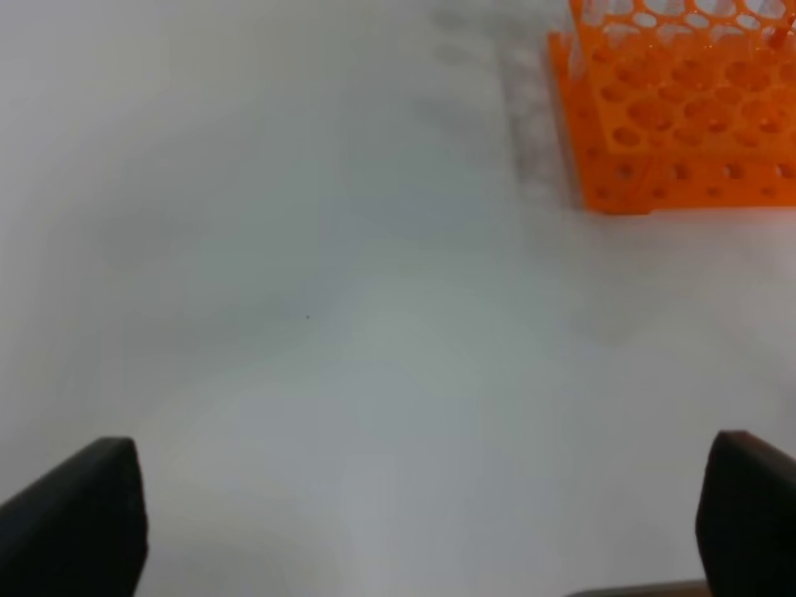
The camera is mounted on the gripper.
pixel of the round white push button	Not in the image
rack pixel	(672, 124)
